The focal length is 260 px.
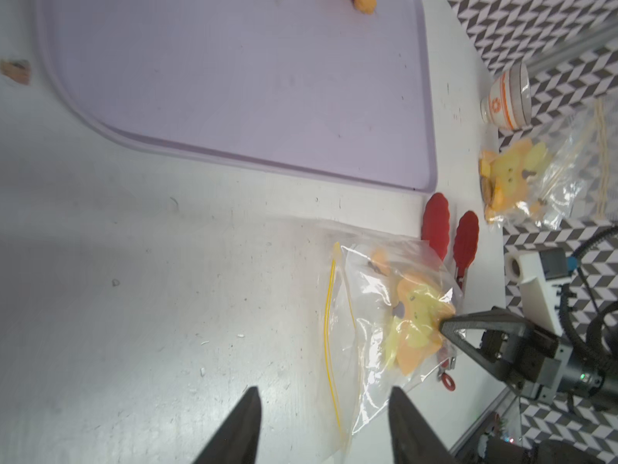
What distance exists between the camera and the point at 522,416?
605mm

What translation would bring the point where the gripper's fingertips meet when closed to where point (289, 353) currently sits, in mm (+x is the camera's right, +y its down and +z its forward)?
(-14, 36, 109)

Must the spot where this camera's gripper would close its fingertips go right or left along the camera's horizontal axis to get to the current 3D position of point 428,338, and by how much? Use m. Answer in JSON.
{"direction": "right", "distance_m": 0.143}

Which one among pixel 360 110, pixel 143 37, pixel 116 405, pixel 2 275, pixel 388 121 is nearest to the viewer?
pixel 2 275

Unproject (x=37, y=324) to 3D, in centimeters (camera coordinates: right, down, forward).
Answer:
(-12.1, 3.8, 11.2)

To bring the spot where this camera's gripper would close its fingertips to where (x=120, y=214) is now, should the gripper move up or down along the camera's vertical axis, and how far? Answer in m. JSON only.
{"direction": "up", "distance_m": 0.063}

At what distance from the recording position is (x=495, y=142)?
682 millimetres

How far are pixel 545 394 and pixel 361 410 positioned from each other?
180mm

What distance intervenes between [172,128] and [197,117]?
1.9 cm

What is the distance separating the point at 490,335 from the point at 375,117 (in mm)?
265

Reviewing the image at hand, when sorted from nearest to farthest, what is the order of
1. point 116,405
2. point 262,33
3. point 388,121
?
1. point 116,405
2. point 262,33
3. point 388,121

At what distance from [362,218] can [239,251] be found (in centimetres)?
14.8

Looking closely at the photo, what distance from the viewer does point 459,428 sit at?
40.7 centimetres

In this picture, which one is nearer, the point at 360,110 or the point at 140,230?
the point at 140,230

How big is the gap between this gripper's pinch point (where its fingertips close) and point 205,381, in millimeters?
96

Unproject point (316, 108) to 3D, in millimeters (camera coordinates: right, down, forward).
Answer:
(7, -107, 245)

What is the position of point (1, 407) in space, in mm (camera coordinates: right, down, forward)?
(-127, 68, 102)

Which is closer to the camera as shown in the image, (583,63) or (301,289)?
(301,289)

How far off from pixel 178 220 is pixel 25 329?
0.079m

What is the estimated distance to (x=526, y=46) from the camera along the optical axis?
0.618 m

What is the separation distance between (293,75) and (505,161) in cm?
53.6

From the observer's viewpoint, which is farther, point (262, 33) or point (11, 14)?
point (262, 33)

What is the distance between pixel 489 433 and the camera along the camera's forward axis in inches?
17.16

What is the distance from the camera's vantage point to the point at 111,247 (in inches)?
5.24

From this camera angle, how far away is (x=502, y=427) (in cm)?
48.5

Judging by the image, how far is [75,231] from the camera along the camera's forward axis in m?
0.124

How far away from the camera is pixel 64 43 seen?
127mm
